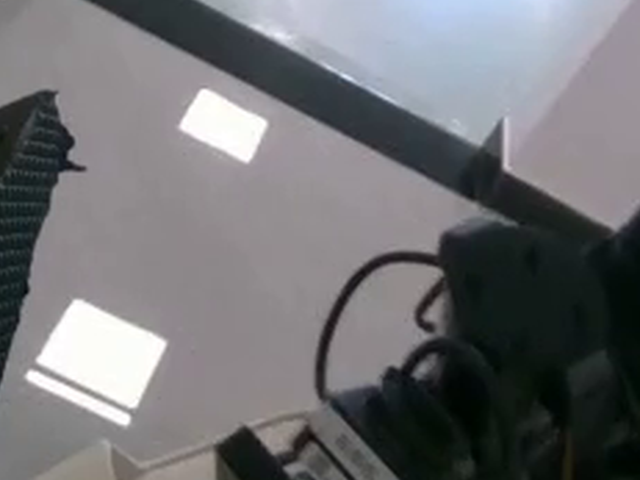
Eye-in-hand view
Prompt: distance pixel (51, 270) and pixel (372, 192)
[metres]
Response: 0.643 metres

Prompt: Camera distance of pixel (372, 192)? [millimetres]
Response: Depth: 1629 millimetres.

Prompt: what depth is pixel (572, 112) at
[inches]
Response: About 59.7 inches from the camera.

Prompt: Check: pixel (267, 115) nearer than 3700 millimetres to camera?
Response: Yes.

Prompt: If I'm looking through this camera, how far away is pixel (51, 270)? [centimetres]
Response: It's about 117.7 centimetres away.

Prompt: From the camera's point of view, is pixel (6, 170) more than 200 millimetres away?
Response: No.

